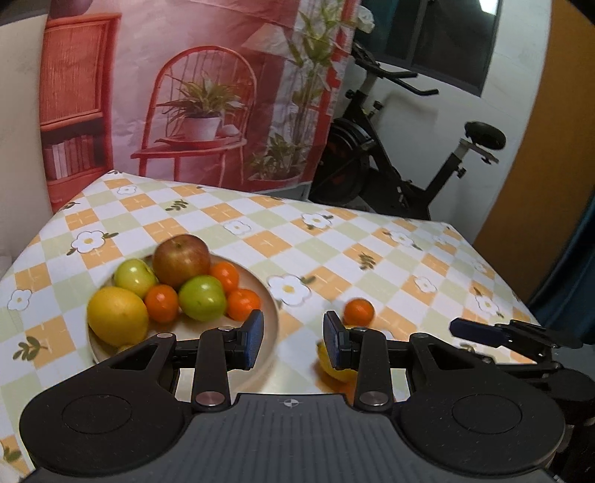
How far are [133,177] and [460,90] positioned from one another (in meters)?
1.535

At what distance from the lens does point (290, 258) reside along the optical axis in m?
0.405

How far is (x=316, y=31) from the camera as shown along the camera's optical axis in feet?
2.915

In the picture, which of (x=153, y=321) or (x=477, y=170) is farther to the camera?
(x=477, y=170)

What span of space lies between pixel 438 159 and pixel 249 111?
1.031m

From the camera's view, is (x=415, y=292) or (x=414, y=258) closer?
(x=415, y=292)

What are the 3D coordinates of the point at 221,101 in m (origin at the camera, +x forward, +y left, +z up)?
(0.825, 0.239, 0.508)

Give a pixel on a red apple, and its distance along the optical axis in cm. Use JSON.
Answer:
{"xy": [180, 260], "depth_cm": 26.5}

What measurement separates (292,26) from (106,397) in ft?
3.830

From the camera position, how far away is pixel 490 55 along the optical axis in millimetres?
932

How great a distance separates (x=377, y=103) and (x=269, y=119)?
1.902 ft

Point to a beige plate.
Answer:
[269, 316]

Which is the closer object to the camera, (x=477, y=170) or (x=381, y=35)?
(x=477, y=170)

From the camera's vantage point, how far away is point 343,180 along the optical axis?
146.4 cm

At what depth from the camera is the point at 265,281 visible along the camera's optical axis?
1.154 feet

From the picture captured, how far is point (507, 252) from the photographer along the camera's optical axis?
0.753 metres

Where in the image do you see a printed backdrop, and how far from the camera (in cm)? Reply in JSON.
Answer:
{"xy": [208, 93], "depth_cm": 77.0}

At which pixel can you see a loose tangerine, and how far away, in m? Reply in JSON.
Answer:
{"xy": [359, 312], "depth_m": 0.302}

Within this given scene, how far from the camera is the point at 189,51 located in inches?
24.72

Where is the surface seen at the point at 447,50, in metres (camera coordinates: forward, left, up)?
(1.118, -0.912, 1.185)

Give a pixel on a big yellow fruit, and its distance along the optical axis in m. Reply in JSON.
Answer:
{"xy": [117, 316], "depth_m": 0.194}

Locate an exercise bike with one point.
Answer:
(391,167)

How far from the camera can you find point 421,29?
45.57 inches
